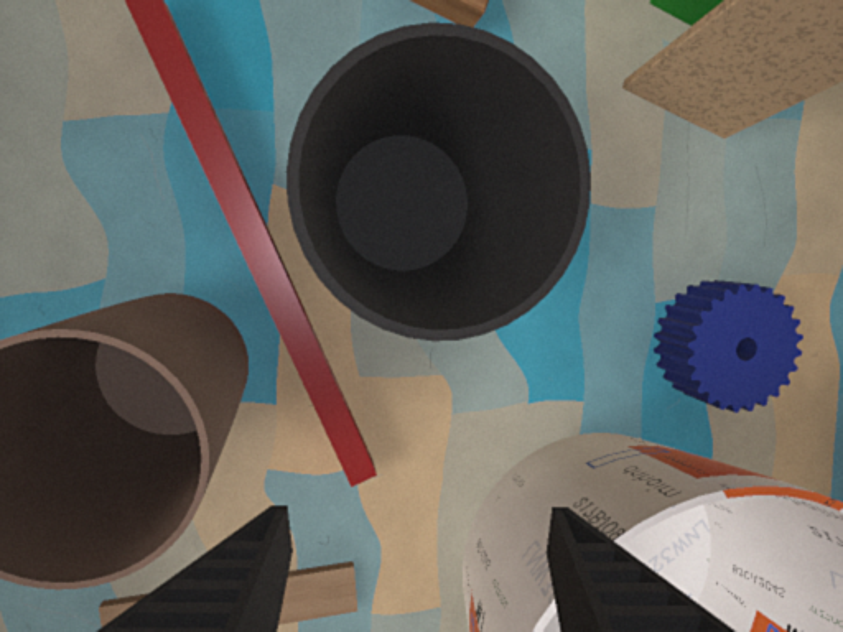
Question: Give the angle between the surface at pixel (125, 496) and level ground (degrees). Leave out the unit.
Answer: 89

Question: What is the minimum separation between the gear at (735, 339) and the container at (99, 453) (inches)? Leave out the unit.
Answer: 7

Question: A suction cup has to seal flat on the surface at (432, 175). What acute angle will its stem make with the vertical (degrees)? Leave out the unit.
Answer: 0

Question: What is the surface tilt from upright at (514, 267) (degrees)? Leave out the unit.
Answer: 10

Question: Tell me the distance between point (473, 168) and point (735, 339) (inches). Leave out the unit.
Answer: 5

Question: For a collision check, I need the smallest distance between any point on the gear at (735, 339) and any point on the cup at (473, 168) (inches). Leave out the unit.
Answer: 3

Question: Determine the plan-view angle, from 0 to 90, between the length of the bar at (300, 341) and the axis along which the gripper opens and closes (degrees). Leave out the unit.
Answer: 67

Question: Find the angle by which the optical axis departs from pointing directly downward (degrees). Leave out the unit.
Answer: 13

